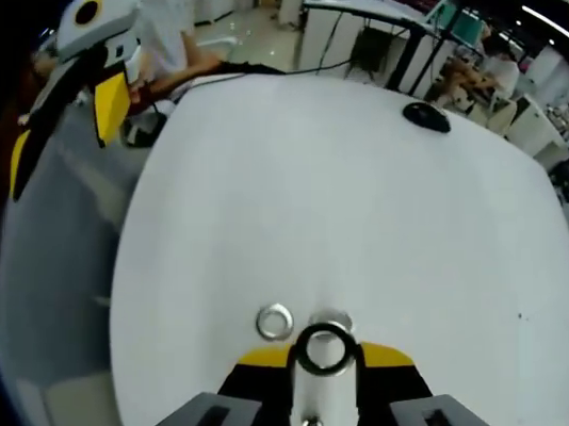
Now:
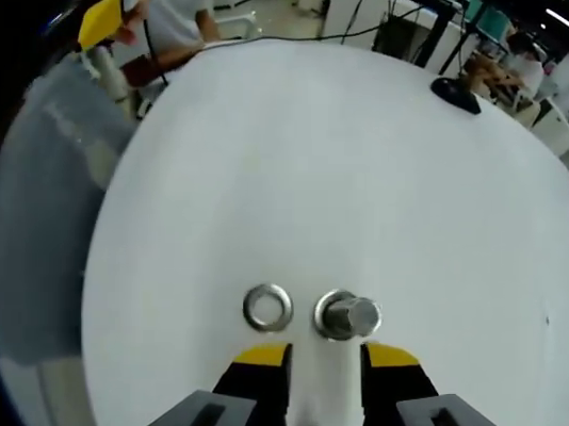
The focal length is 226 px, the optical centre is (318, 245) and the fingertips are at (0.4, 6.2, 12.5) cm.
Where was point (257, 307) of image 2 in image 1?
[266, 323]
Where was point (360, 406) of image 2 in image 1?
[355, 405]
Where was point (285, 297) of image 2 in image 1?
[287, 314]
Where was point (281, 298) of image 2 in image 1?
[285, 315]
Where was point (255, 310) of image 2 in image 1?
[265, 325]
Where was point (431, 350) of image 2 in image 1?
[424, 350]
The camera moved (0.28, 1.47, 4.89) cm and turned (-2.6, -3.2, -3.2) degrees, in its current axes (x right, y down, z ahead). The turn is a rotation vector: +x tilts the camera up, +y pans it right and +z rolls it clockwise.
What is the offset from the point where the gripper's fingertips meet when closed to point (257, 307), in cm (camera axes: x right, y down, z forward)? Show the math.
In image 1: (266, 323)
Lens distortion: too large to triangulate
Estimated depth ≈ 15.5 cm
Right of the camera ≈ -4.4 cm
Down from the camera ≈ 4.5 cm
From the fingertips = (right, down, depth) - fingertips = (-4.4, 4.5, 15.5) - (0.4, 6.2, 12.5) = (-4.8, -1.7, 3.0) cm
Between the fingers? no
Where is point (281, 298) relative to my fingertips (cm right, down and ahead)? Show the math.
In image 1: (285, 315)
Lens distortion: too large to triangulate
Estimated depth ≈ 15.9 cm
Right of the camera ≈ -2.7 cm
Down from the camera ≈ 3.9 cm
From the fingertips = (right, down, depth) - fingertips = (-2.7, 3.9, 15.9) - (0.4, 6.2, 12.5) = (-3.1, -2.3, 3.4) cm
Between the fingers? no
